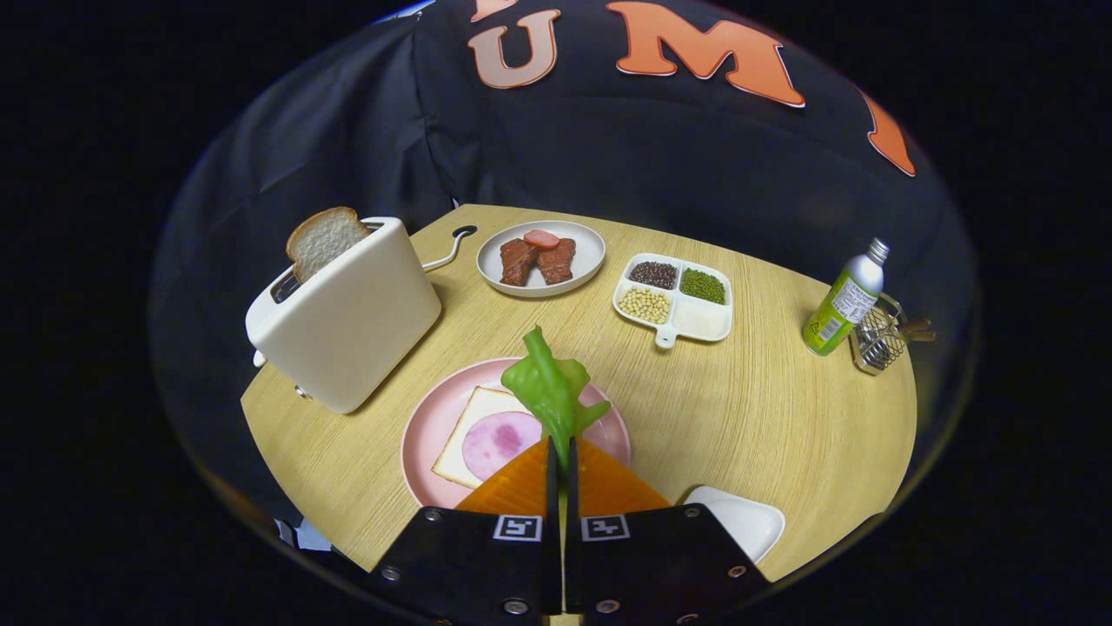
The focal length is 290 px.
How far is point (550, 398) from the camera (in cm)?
15.2
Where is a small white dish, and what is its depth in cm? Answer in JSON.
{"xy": [588, 257], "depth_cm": 45.0}
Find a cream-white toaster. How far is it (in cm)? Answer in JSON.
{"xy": [334, 327], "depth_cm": 20.9}
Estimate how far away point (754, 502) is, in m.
0.168
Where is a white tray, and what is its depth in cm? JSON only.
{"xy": [685, 303], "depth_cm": 35.3}
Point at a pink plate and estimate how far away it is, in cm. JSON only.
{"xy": [438, 492], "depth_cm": 19.2}
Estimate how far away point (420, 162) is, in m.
0.731
